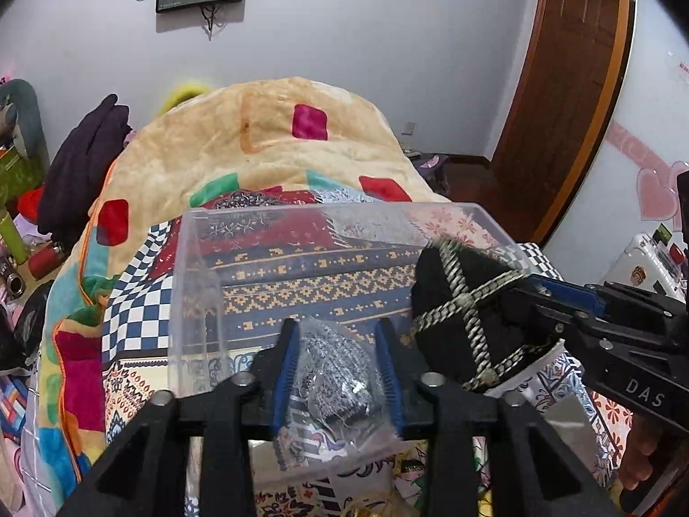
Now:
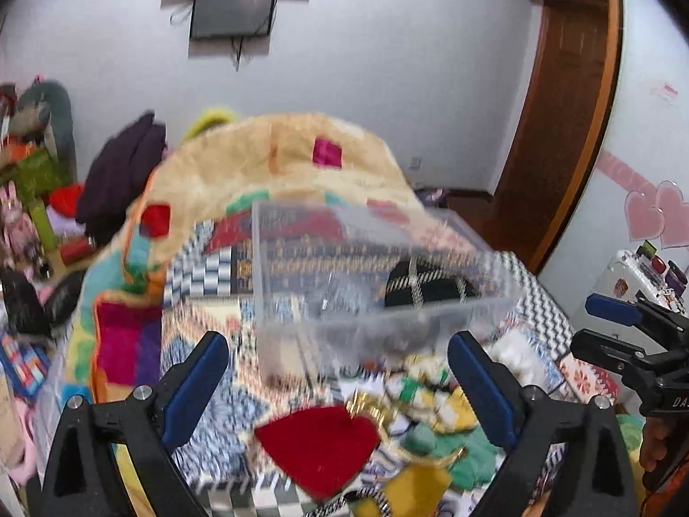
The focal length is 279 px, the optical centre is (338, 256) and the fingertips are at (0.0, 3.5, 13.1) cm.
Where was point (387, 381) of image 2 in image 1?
[397, 478]
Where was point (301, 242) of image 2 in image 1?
[270, 257]
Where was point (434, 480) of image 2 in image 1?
out of view
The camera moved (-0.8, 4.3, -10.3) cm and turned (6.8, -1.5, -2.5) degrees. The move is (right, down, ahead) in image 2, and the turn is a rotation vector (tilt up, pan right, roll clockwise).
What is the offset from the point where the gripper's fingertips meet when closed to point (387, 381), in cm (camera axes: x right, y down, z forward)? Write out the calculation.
Same point in image 1: (397, 478)
Lens distortion: too large to triangulate
Estimated depth ≈ 21.0 cm
Right of the camera ≈ 4.0 cm
Down from the camera ≈ 10.2 cm
From the fingertips = (right, down, depth) - fingertips = (4.0, 10.2, 21.0) - (0.0, 3.5, 13.1) = (4.0, 6.7, 7.9) cm
Between the fingers? no
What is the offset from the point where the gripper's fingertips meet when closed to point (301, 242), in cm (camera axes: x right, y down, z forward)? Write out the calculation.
Same point in image 1: (270, 257)
Lens distortion: small
Without the rotation = (270, 257) rotated by (-6.8, 1.5, 2.5) degrees = (277, 287)
Disparity in y = 287 - 242 = 45 px
Pixels from centre = 287 - 256 = 31 px
Depth = (focal length × move down - pixels from centre × move ahead) / disparity = (279 × 4.3 - 31 × (-10.3)) / 45 = (1199.7 - (-319.3)) / 45 = 1519 / 45 = 33.8 cm
Right of the camera = (x - centre x) × depth / focal length = (301 - 338) × 33.8 / 279 = -4.5 cm
Down from the camera = (y - centre y) × depth / focal length = (242 - 256) × 33.8 / 279 = -1.7 cm
From the fingertips = (right, down, depth) - fingertips = (-4.5, -1.7, 33.8) - (0.0, 3.5, 13.1) = (-4.5, -5.2, 20.7) cm
Between the fingers? no
